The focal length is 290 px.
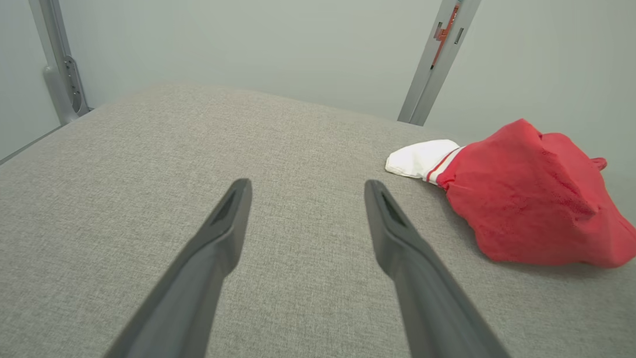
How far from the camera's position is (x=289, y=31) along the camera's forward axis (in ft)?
2.257

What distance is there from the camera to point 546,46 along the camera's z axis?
65.9cm

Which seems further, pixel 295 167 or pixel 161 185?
pixel 295 167

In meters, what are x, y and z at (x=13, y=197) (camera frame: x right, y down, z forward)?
(-0.254, 0.016, 0.213)

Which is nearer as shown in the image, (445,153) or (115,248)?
(115,248)

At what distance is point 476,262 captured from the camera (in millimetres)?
249

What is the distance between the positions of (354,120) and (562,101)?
0.633m

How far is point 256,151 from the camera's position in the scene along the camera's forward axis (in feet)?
1.024

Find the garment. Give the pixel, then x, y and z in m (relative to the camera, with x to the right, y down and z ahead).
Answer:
(533, 200), at (0.169, 0.017, 0.232)

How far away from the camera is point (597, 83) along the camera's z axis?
69.3 centimetres

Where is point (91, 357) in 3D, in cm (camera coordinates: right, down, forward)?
(-12.8, 10.1, 14.8)

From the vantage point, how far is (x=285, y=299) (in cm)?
19.4

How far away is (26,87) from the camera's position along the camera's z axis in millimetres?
602

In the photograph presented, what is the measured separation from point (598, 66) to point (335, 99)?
0.621 m

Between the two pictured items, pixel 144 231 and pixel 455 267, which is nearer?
pixel 144 231

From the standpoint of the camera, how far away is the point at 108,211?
21.7 cm

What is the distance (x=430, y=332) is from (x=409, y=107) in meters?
0.780

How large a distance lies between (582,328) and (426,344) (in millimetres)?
254
